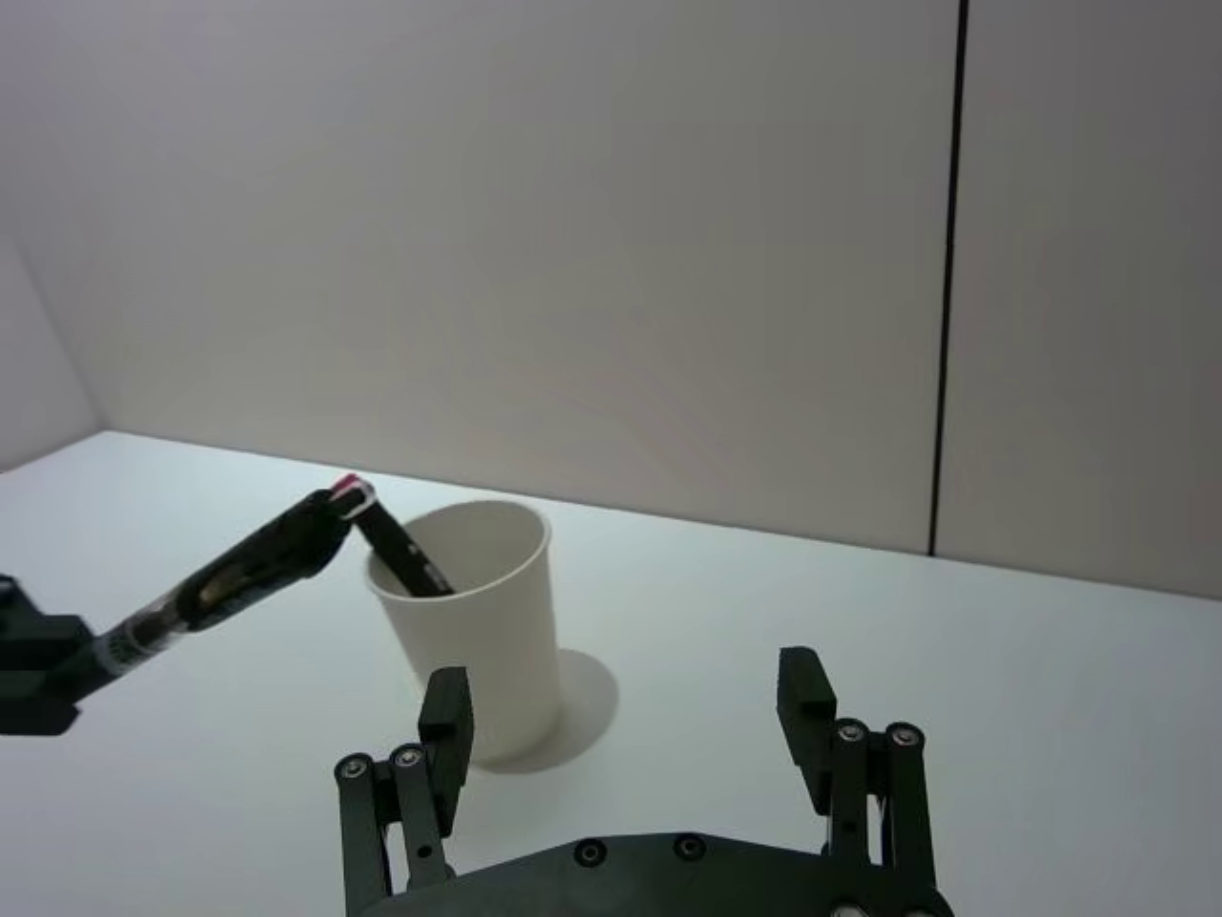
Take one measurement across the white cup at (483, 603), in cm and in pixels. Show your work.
Physical span ≈ 12.9 cm
Edge pixels: (435, 510), (550, 731)
Span in pixels = √((550 − 435)² + (731 − 510)²) = 249 px
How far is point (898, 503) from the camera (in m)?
0.49
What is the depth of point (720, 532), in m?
0.56
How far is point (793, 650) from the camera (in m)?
0.16
